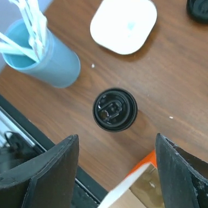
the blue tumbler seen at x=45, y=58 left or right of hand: Left.
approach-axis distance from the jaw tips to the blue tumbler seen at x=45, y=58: 10.3 in.
